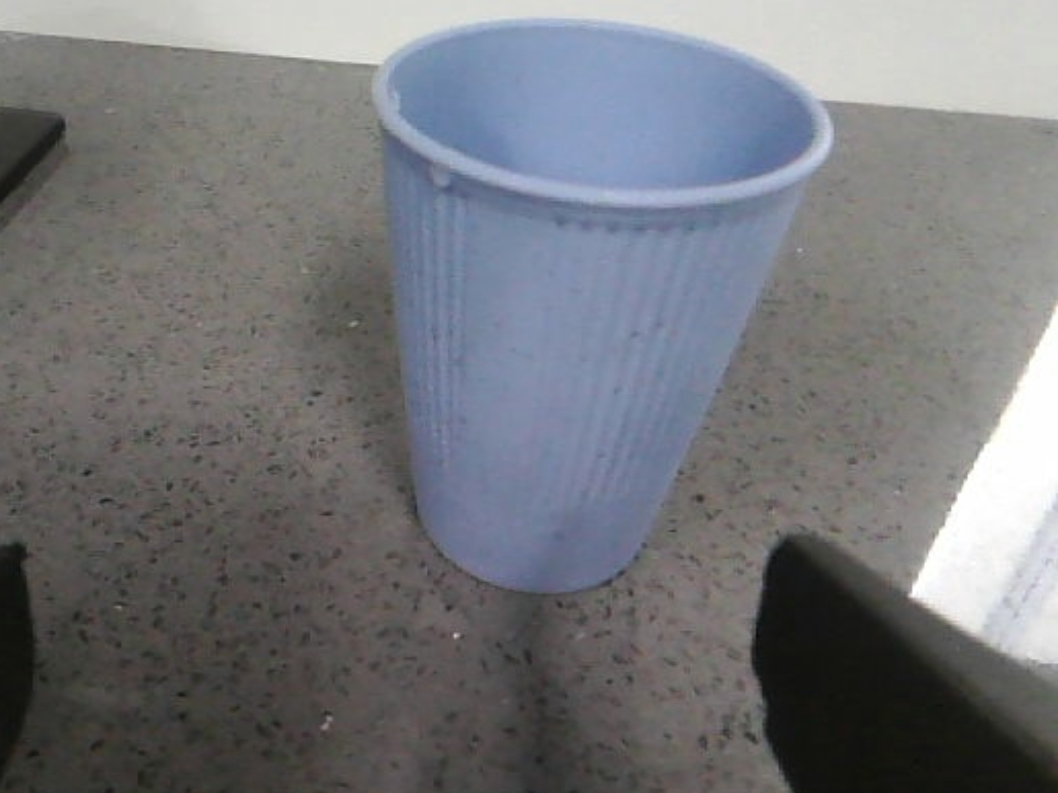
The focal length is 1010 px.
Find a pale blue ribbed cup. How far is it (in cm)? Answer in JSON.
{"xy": [535, 397], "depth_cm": 17.2}
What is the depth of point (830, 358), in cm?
30.6
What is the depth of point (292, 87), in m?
0.451
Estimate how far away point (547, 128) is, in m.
0.201
